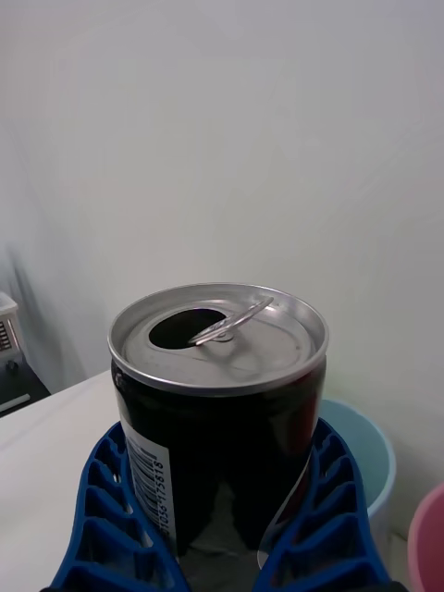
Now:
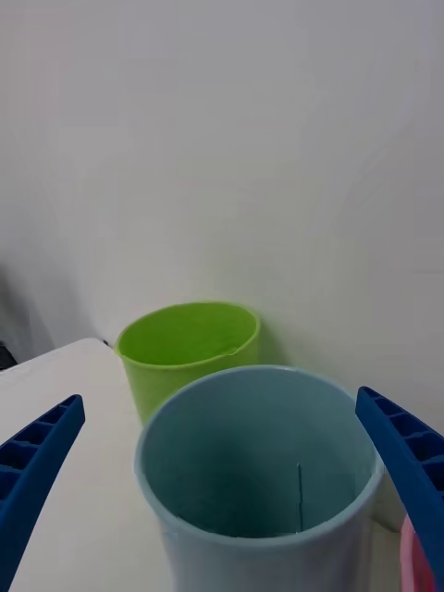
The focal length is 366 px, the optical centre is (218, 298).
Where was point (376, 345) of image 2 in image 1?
[392, 372]
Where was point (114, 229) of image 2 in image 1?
[148, 267]
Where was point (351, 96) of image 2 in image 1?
[358, 164]
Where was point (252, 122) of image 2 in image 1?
[274, 181]
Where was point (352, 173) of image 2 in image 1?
[362, 225]
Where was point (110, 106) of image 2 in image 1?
[146, 162]
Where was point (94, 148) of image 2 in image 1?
[131, 196]
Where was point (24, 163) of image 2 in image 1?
[63, 207]
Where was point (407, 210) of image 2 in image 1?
[410, 257]
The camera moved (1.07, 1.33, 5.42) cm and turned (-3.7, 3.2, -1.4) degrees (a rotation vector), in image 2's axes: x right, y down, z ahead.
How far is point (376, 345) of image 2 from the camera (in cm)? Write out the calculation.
In image 1: (392, 372)
Lens distortion: small
Without the rotation = (392, 372) rotated by (3.7, -3.2, 1.4) degrees = (364, 350)
Disparity in x = 364 - 376 = -12 px
Pixels from centre = 364 - 218 = 146 px
Depth = (focal length * move right - pixels from centre * move ahead) / disparity = (366 * 1.07 - 146 * 5.42) / (-12) = (391.62 - 791.32) / (-12) = -399.7 / (-12) = 33.3 cm
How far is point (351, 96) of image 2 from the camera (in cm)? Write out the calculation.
In image 1: (358, 164)
Lens distortion: small
Without the rotation = (358, 164) rotated by (3.7, -3.2, 1.4) degrees = (342, 143)
Disparity in y = 143 - 96 = 47 px
Pixels from centre = 143 - 298 = -155 px
Depth = (focal length * move down - pixels from centre * move ahead) / disparity = (366 * 1.33 - (-155) * 5.42) / 47 = (486.78 - (-840.1)) / 47 = 1326.88 / 47 = 28.2 cm
